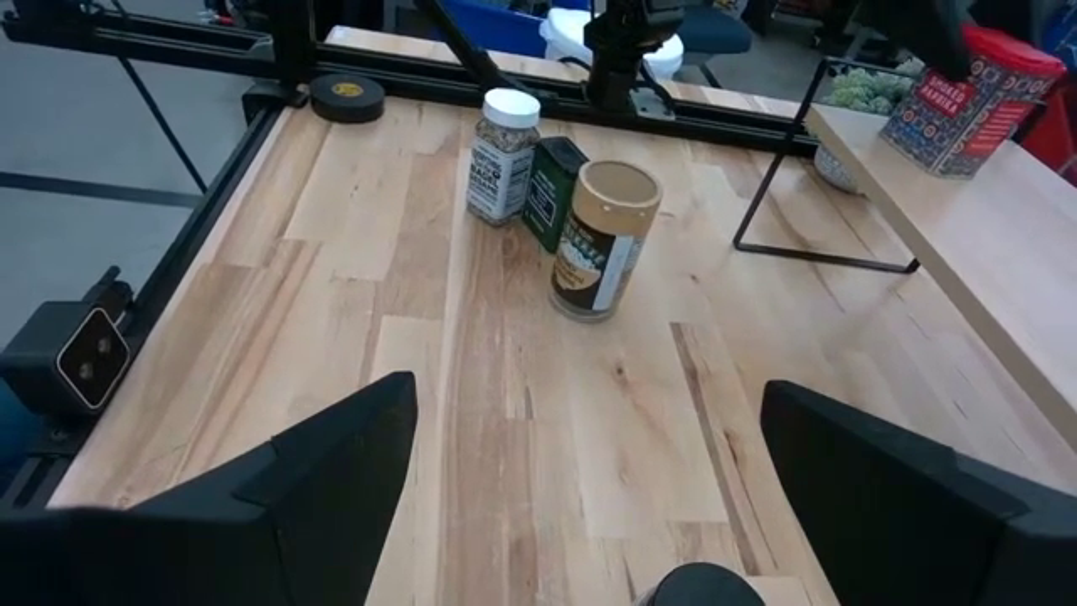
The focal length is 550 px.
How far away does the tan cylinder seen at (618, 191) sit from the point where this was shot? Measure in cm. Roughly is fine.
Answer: 37 centimeters
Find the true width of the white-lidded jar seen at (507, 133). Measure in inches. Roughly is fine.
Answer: 2 inches
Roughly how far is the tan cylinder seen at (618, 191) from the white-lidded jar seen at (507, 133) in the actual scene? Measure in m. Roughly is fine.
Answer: 0.11 meters
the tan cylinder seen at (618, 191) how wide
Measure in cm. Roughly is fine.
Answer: 6 centimeters
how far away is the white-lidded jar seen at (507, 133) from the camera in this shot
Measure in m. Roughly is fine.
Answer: 0.43 meters
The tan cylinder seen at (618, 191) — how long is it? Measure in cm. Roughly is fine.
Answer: 12 centimeters
